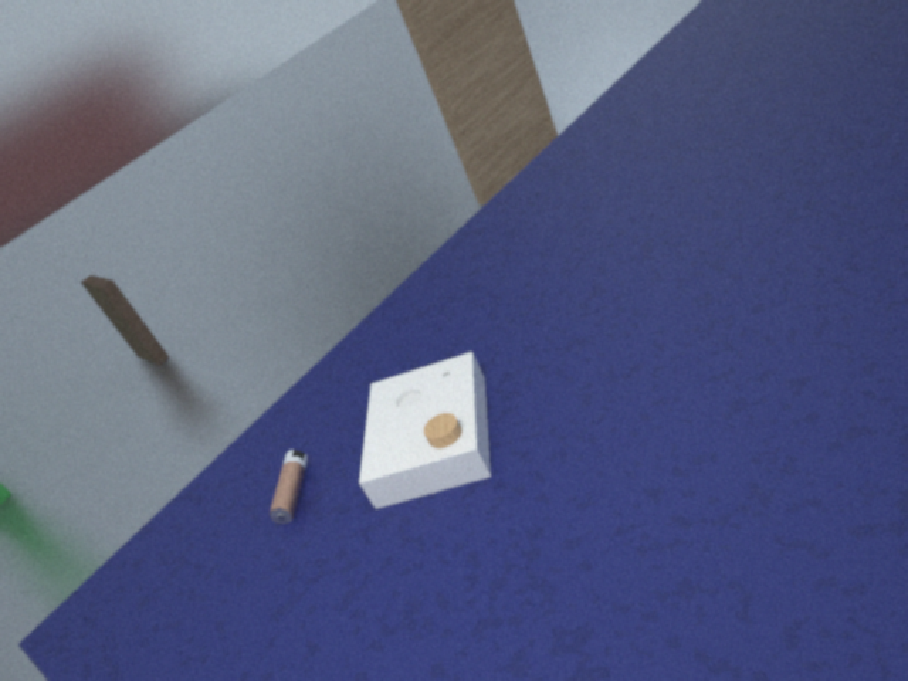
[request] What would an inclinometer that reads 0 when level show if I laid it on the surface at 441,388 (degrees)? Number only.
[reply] 0
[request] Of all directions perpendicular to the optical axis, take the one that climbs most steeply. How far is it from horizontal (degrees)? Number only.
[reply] 57
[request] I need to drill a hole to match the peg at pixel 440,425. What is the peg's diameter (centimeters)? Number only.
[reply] 2
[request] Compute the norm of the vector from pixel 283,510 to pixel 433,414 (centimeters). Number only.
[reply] 11
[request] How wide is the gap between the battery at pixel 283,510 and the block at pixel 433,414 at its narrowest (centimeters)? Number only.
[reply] 5
